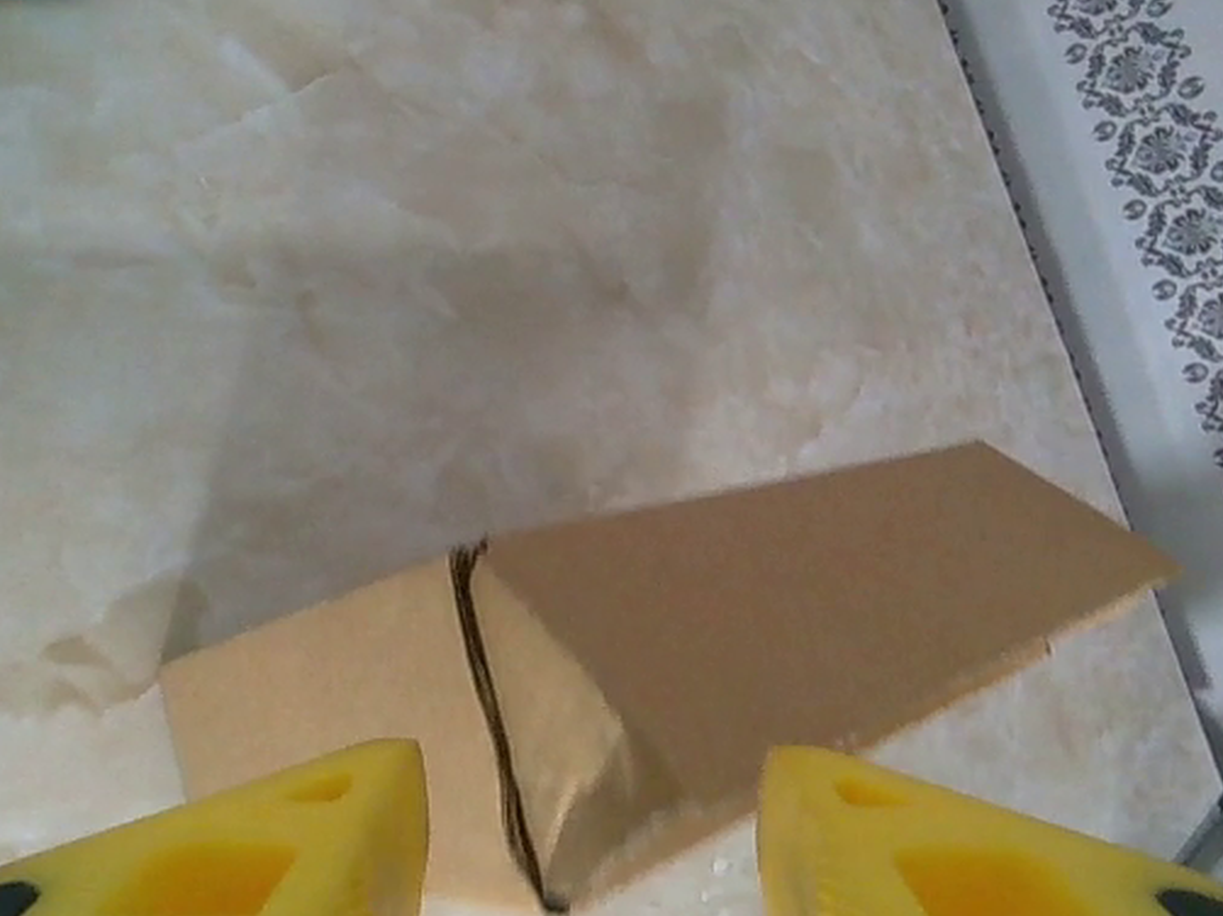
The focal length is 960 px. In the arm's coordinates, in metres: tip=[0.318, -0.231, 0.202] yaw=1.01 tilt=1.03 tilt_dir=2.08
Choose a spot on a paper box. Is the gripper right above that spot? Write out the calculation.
Paper box: at (593, 676)
Going straight down, the gripper lands at: (105, 816)
Gap right in the picture ≈ 0.013 m
Gap up in the picture ≈ 0.014 m
Picture right, in the arm's axes = (cos(yaw), sin(yaw)) = (cos(1.01), sin(1.01)) = (0.532, 0.847)
Picture up, in the arm's axes = (-sin(yaw), cos(yaw)) = (-0.847, 0.532)
Move = gap right * picture right + gap up * picture up = 0.013 * (0.532, 0.847) + 0.014 * (-0.847, 0.532) = (-0.005, 0.018) m
New position = tip + move = (0.318, -0.231) + (-0.005, 0.018) = (0.313, -0.213) m
Distance to move = sqrt((-0.005)^2 + 0.018^2) = 0.019 m
Lined up (within 0.02 m)? 0.019 < 0.02, so yes
